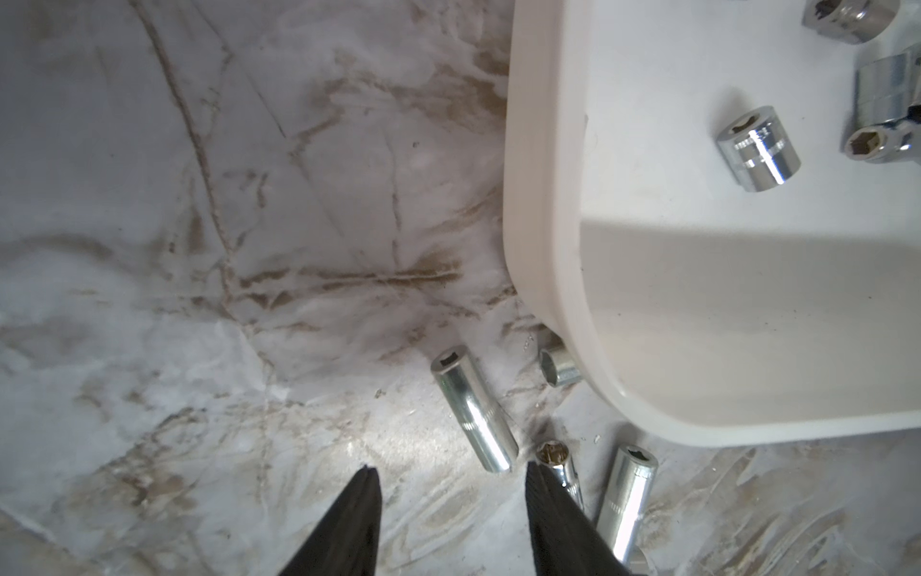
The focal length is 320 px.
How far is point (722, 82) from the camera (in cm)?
13.0
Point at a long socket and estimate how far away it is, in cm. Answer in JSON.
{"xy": [473, 410], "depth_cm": 12.3}
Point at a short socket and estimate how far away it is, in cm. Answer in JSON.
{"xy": [560, 369], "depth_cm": 12.7}
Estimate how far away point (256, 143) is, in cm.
10.6
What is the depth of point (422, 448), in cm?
13.5
